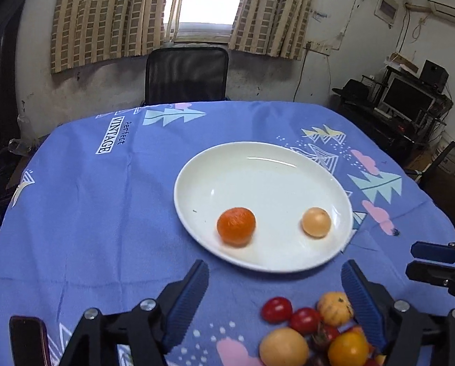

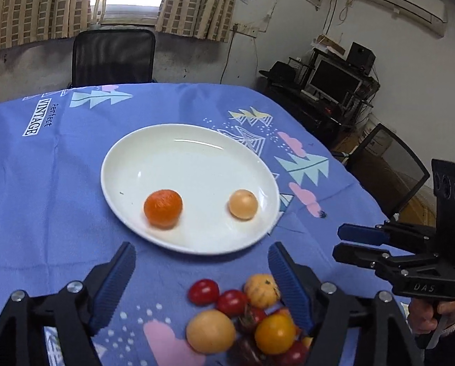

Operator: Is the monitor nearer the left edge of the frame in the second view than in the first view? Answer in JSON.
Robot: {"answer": "yes"}
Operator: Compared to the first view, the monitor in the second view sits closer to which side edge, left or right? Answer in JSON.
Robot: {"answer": "left"}
